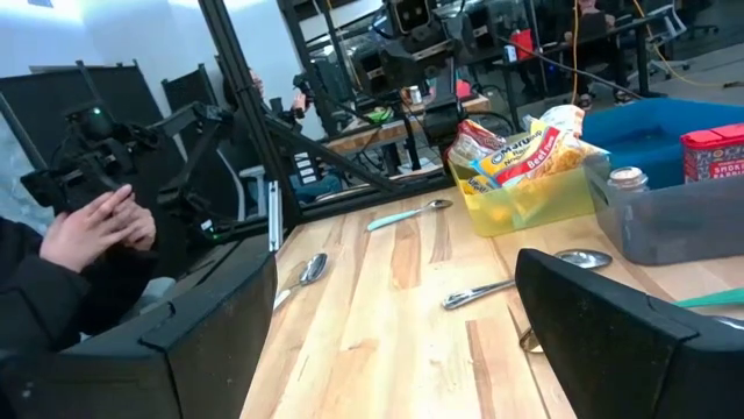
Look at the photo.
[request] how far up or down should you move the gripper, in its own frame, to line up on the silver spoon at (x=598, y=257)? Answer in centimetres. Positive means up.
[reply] -13.3
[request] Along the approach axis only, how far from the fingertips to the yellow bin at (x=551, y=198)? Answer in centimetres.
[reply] 36.5
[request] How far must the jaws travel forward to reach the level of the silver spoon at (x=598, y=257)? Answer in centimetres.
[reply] 25.8
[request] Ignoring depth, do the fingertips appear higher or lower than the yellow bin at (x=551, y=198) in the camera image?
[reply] lower
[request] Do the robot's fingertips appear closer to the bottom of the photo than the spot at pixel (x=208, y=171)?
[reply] yes
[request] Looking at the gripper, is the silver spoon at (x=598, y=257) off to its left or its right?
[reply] right
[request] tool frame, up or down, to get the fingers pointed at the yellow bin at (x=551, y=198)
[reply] down
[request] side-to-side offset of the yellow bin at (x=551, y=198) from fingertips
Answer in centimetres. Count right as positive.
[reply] 22.2
